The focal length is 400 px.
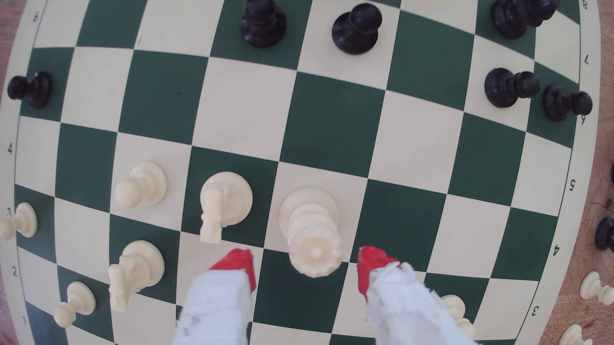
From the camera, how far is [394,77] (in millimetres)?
157

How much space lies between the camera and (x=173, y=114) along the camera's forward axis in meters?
0.151

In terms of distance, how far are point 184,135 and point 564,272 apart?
0.211m

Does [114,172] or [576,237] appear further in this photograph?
[576,237]

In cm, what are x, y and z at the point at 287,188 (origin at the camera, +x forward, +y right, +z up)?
(16.0, -1.4, -0.3)

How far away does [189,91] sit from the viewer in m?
0.150

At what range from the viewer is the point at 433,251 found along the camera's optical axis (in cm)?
17.0

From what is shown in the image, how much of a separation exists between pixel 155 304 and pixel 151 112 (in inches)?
3.48

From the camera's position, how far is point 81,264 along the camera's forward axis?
0.510 ft

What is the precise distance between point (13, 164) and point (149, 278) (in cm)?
10.6

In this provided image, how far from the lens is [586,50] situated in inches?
6.41

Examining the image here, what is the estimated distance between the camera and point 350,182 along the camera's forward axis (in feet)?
0.530

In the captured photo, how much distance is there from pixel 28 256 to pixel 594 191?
32.6cm

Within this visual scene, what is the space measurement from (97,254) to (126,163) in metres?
0.048

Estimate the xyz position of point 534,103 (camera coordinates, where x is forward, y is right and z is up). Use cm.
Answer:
(16.4, 10.4, 3.8)

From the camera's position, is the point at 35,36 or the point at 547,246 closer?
the point at 35,36

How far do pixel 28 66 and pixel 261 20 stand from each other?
134mm

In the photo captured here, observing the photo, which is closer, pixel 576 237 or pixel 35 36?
pixel 35 36

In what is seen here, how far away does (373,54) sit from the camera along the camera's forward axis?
154 millimetres

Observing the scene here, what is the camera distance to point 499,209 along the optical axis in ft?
0.558

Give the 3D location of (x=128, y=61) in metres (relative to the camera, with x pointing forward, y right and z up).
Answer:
(0.145, -0.084, 0.052)
